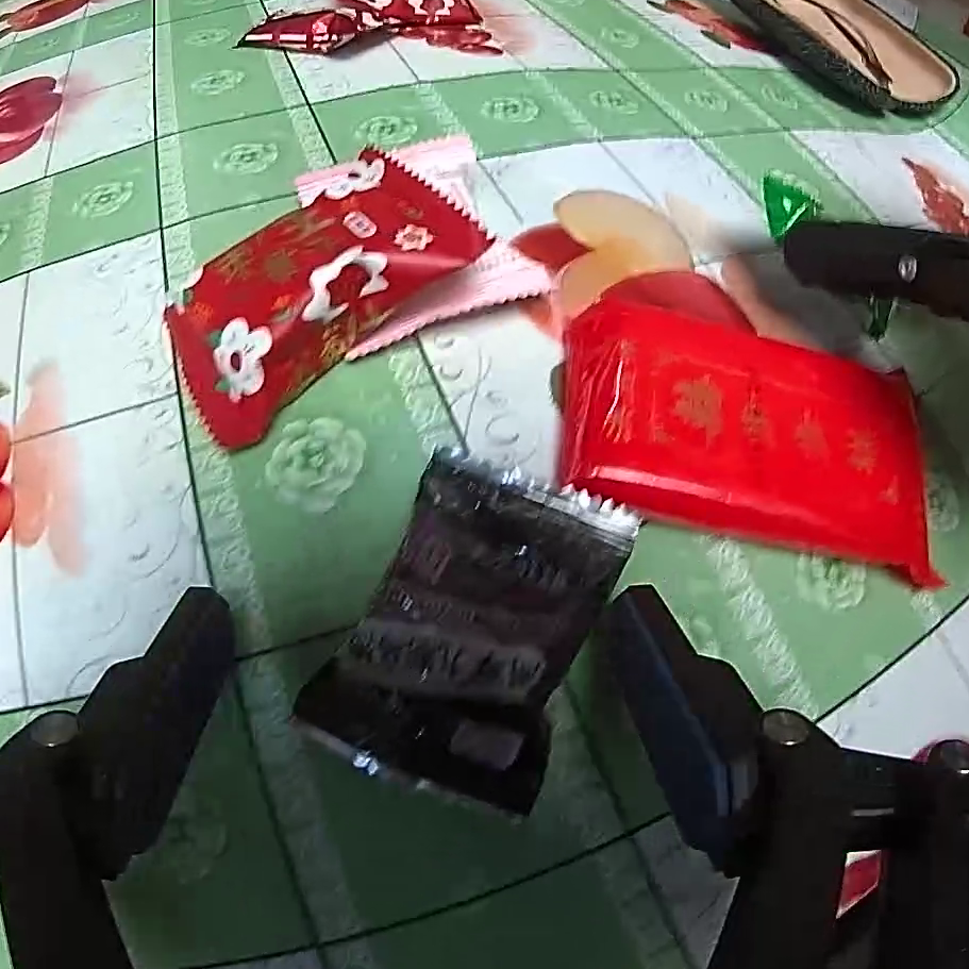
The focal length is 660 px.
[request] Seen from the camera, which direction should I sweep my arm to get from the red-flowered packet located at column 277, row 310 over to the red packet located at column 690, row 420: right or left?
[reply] right
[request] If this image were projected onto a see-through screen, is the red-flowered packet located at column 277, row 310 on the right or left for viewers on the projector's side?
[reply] left
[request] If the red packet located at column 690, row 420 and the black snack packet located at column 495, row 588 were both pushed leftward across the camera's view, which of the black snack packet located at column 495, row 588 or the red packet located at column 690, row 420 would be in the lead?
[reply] the black snack packet
